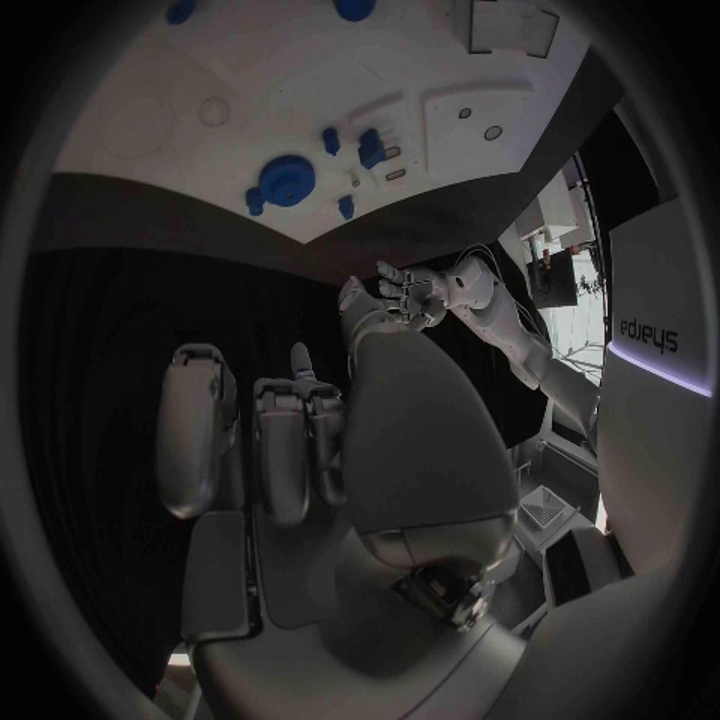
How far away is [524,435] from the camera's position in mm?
1145

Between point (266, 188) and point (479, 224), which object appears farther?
point (479, 224)

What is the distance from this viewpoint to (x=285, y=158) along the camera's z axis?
0.152 metres

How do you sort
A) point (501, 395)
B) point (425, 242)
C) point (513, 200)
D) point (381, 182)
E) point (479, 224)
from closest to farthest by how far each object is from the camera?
point (381, 182) < point (513, 200) < point (479, 224) < point (425, 242) < point (501, 395)

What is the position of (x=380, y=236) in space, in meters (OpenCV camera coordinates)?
(0.054, -0.218, 0.412)

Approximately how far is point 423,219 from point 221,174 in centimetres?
36.7

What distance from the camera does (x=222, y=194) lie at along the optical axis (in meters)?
0.160

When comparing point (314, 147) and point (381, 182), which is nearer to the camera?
point (314, 147)

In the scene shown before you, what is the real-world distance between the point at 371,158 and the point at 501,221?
0.460m

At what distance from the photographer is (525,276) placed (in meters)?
1.171

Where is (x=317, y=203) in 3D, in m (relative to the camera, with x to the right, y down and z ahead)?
(-0.054, -0.173, 0.244)

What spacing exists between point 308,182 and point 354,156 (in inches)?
2.17

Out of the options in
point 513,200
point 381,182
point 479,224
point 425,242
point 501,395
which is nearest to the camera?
point 381,182

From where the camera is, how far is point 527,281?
118.6 centimetres

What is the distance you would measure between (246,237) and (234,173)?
0.435 ft

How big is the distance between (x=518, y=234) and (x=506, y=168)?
1550 mm

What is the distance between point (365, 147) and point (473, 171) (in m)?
0.182

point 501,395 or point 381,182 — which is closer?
point 381,182

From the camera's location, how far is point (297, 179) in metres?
0.172

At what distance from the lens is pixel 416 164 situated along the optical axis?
0.640ft

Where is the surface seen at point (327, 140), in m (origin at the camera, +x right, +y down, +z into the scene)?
(-0.026, -0.159, 0.140)

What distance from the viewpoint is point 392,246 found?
497 millimetres

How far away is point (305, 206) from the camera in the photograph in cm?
24.1
